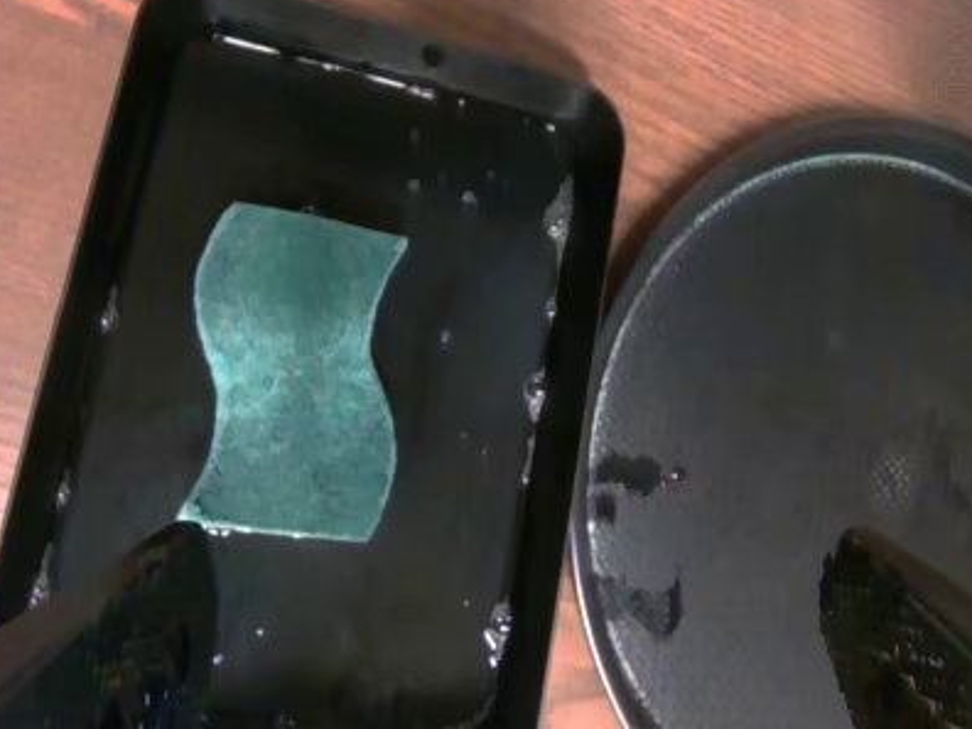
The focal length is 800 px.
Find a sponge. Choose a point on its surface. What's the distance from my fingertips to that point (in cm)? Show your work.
Where the fingertips would meet: pixel (510, 571), depth ≈ 9.5 cm
Sponge: pixel (295, 266), depth ≈ 28.7 cm
Ahead = object depth - fingertip depth = 28.7 - 9.5 = 19.2 cm
Right of the fingertips ≈ -7.9 cm
Down from the fingertips ≈ -4.2 cm
Distance = sqrt(ahead^2 + right^2 + down^2) = sqrt(19.2^2 + (-7.9)^2 + (-4.2)^2) = 21.2 cm
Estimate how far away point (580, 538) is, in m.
0.33
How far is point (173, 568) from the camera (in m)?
0.09
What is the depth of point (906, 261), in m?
0.41
